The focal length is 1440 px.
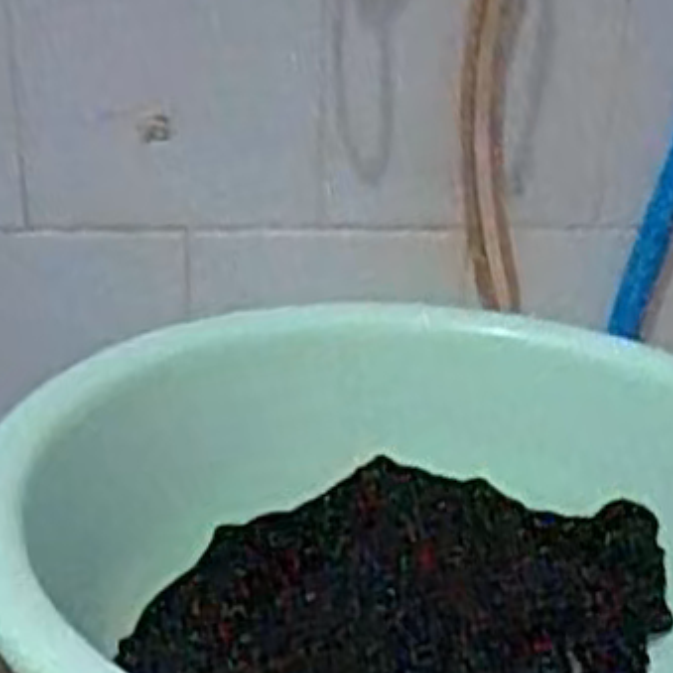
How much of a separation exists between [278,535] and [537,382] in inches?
5.94

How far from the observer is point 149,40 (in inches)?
27.06

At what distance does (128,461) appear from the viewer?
2.031 feet

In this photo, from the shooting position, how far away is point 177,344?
672 mm

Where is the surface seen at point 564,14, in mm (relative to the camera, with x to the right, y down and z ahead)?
(111, -157, 695)

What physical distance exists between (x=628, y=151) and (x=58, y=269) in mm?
313

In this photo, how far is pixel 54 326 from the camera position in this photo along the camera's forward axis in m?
0.854

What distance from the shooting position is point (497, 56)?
693 mm

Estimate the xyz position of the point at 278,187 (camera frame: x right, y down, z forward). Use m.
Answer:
(-0.029, -0.077, 0.741)

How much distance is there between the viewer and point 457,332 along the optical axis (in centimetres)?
70.6

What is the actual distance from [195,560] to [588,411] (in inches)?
7.98

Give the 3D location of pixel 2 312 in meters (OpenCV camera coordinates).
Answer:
(-0.193, -0.014, 0.846)

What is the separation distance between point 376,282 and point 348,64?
0.479 ft

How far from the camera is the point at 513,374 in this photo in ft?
2.286

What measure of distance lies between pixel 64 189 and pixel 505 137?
0.227m

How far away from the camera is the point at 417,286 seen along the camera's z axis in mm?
783

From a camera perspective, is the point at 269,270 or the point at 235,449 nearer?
the point at 235,449

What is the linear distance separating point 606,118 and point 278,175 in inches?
6.70

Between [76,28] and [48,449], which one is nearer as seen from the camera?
[48,449]

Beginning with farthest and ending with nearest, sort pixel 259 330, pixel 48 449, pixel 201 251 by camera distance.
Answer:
pixel 201 251, pixel 259 330, pixel 48 449

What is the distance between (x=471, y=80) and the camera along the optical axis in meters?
0.696

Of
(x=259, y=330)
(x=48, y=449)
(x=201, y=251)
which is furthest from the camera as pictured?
(x=201, y=251)

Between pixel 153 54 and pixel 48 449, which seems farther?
pixel 153 54
